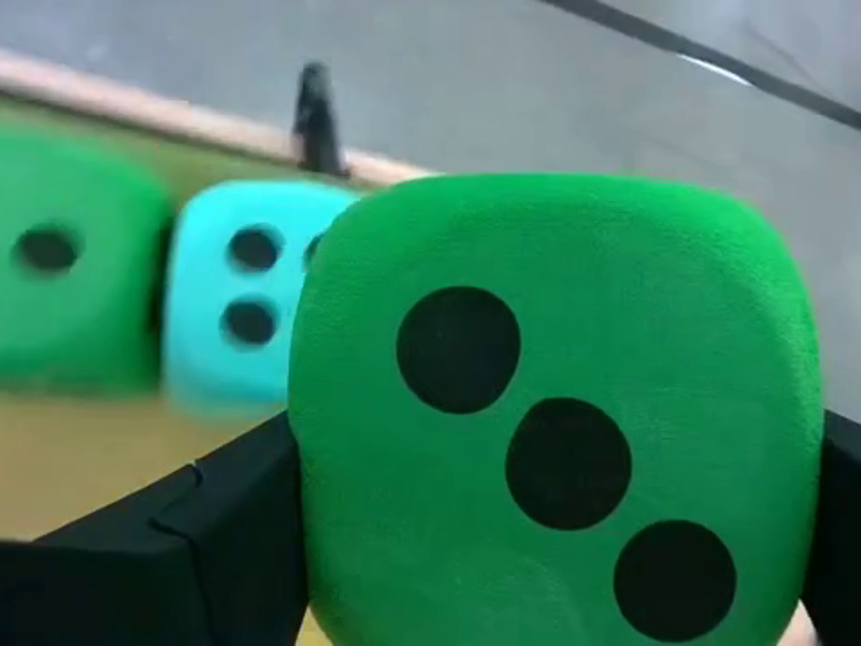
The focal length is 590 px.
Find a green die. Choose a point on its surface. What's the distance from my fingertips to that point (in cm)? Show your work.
Where the fingertips would meet: at (558, 421), depth ≈ 10.9 cm
Green die: at (51, 212), depth ≈ 18.1 cm
Ahead = object depth - fingertip depth = 18.1 - 10.9 = 7.2 cm
Right of the fingertips ≈ -15.2 cm
Down from the fingertips ≈ -5.3 cm
Distance = √(ahead² + right² + down²) = √(7.2² + (-15.2)² + (-5.3)²) = 17.6 cm
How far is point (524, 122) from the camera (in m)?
1.399
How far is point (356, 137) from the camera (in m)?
1.230
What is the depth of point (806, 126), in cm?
178.8
